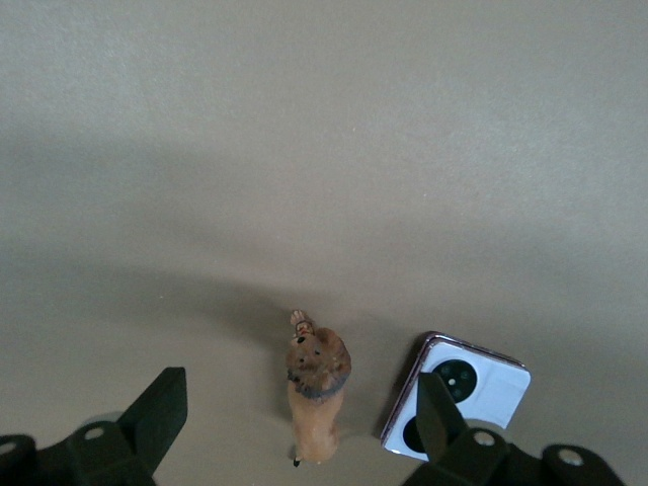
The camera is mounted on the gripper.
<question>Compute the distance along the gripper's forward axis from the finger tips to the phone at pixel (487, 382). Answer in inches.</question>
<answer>Approx. 2.5 in</answer>
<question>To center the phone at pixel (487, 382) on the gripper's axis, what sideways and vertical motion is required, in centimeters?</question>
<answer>10.5 cm to the right, then 2.3 cm down</answer>
